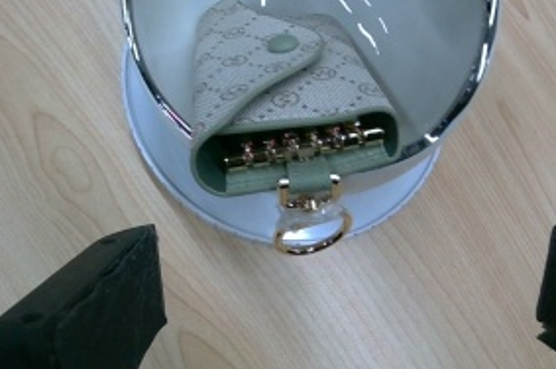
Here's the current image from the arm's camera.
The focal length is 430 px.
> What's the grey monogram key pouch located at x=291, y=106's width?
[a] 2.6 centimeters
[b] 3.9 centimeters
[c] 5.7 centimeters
c
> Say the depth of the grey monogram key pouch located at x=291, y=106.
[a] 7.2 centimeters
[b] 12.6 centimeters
b
